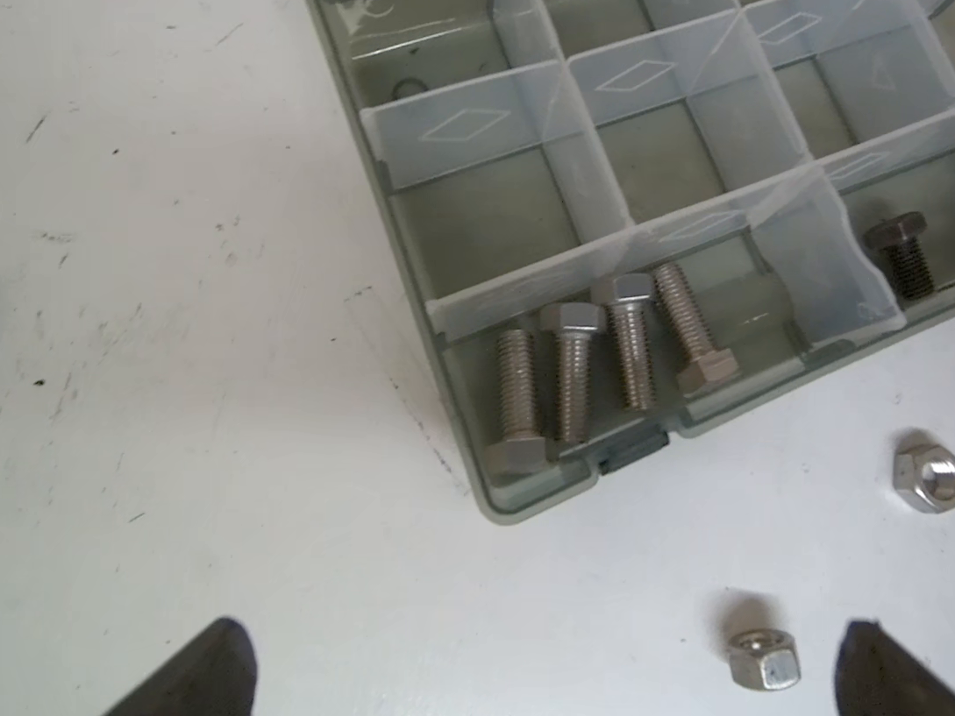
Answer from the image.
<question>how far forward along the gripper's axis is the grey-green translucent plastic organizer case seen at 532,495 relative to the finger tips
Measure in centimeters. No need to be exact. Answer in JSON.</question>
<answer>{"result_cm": 8}</answer>
